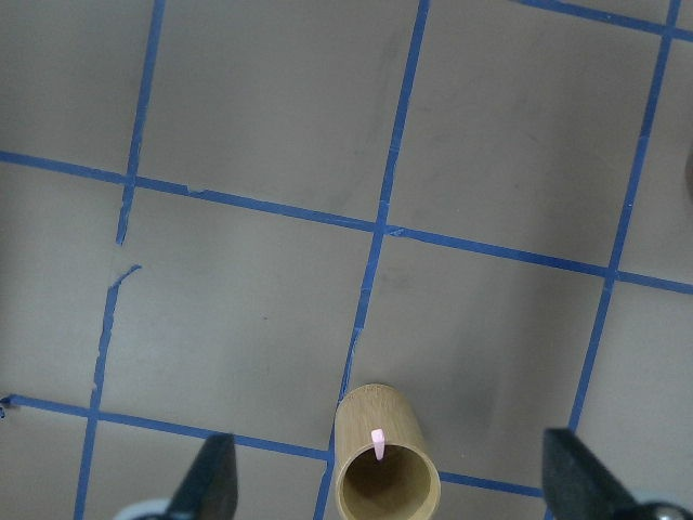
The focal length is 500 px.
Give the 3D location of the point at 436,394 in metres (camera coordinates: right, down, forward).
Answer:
(0.089, 0.136, 0.510)

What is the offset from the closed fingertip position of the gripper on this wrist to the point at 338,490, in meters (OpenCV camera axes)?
(-0.020, 0.118, 0.224)

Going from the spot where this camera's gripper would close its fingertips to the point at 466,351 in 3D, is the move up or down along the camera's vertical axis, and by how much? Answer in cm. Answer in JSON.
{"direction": "down", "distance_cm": 3.4}

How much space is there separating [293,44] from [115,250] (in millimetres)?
262

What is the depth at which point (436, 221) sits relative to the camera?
0.492m

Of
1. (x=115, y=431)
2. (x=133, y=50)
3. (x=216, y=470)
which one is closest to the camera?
(x=216, y=470)

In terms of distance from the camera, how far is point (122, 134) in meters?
0.479

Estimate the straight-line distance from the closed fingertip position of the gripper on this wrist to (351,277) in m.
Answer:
0.339

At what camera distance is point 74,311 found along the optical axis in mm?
496

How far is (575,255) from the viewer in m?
0.498

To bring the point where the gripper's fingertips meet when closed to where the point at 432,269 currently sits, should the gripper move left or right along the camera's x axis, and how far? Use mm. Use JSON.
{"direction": "right", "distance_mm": 71}

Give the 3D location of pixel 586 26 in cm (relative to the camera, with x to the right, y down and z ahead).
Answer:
(22.5, -22.1, 47.5)

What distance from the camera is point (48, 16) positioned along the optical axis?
18.39 inches

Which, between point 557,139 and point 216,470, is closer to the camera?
point 216,470

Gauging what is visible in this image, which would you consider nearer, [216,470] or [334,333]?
[216,470]

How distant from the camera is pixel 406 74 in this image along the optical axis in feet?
1.566

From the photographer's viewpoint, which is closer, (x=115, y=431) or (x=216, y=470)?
(x=216, y=470)

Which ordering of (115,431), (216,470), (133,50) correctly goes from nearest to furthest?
(216,470)
(133,50)
(115,431)

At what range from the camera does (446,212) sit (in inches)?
19.35

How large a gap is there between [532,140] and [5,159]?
1.659ft

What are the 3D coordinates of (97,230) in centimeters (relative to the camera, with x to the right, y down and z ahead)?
(-24.3, -2.9, 48.8)

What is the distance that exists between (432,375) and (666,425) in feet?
0.820

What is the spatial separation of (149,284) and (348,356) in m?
0.208

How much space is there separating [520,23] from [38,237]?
1.658 ft

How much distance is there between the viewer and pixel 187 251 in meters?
0.492

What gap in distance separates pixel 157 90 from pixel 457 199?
0.304m

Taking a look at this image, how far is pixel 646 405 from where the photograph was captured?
1.689ft
